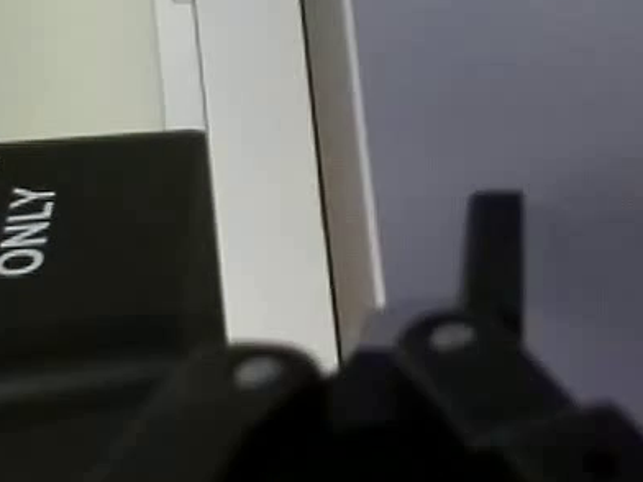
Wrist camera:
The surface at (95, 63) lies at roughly 108.7 centimeters from the camera.
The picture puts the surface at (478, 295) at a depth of 13.5 centimeters.
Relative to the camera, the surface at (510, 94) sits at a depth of 16.8 centimeters.
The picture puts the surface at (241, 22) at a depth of 43.6 centimeters.
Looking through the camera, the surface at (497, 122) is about 16.8 centimeters away.
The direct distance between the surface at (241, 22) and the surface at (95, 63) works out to 67.6 centimeters.
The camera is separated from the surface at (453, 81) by 16.8 centimeters.
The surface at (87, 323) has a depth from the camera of 50.2 centimeters.
